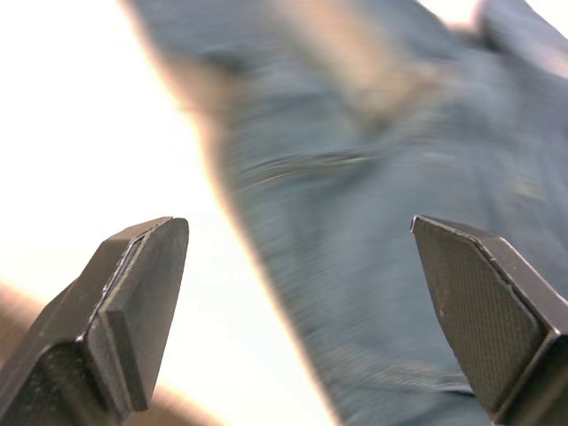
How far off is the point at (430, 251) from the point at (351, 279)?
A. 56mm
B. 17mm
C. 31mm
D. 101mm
D
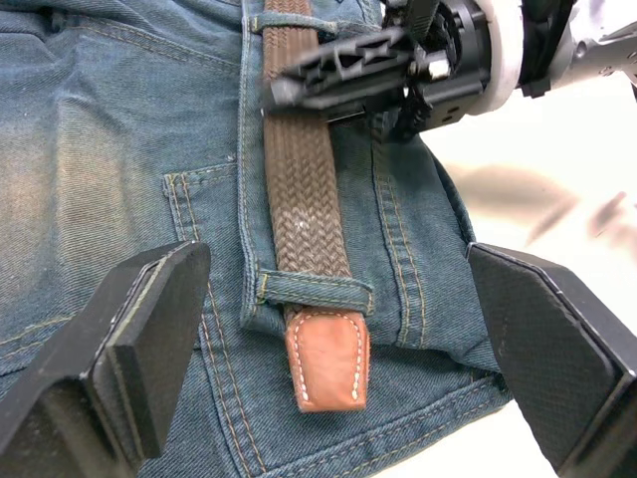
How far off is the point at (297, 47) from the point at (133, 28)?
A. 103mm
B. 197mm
A
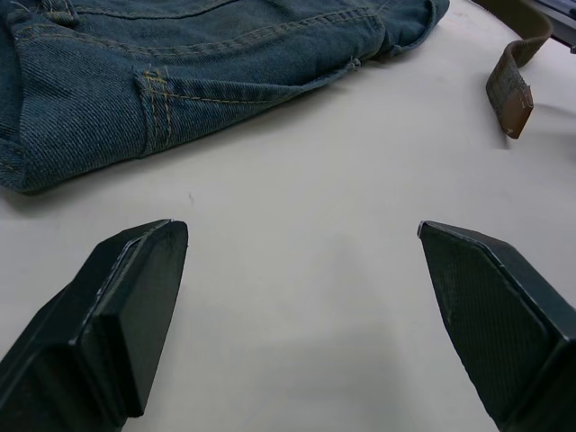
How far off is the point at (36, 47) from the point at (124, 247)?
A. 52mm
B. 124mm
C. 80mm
B
